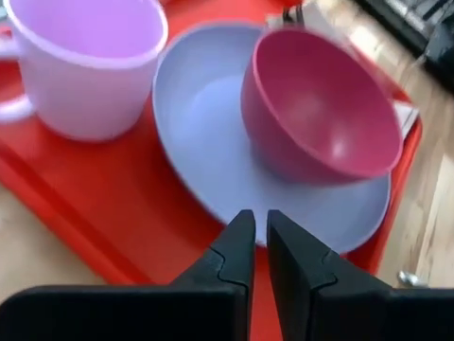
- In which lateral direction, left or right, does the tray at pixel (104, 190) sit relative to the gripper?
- left
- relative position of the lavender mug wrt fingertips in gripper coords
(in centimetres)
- left 12.6 cm, up 6.8 cm, forward 15.6 cm
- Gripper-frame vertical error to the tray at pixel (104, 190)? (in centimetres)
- down 3.4 cm
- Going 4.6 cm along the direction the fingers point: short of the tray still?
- yep
